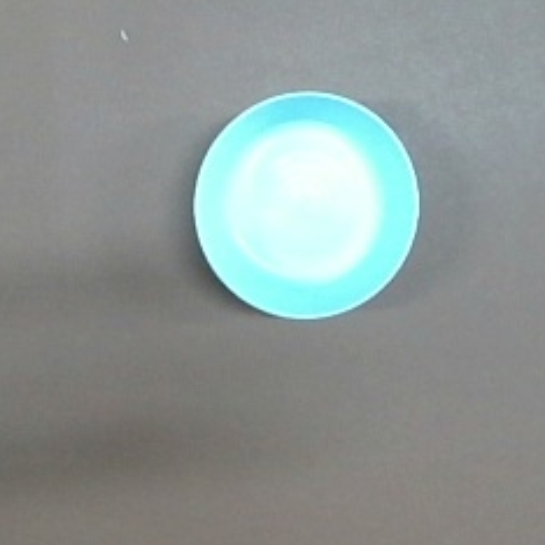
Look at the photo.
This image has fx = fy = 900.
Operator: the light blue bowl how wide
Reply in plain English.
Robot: About 4.8 inches, judging by the image.
